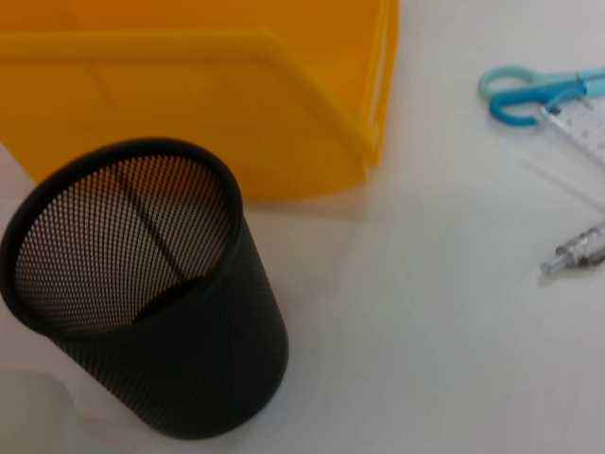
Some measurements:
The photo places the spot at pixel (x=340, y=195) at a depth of 31.3cm.
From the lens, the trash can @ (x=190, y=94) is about 24.6cm away.
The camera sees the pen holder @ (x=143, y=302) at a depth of 26.5cm.
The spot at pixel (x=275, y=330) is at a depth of 24.3cm.
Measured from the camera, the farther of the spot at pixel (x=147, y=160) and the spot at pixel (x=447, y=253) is the spot at pixel (x=447, y=253).
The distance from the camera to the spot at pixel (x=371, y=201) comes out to 30.8cm.
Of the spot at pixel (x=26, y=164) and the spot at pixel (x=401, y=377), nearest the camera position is the spot at pixel (x=401, y=377).
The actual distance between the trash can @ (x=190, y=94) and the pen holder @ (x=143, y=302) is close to 9.6cm.
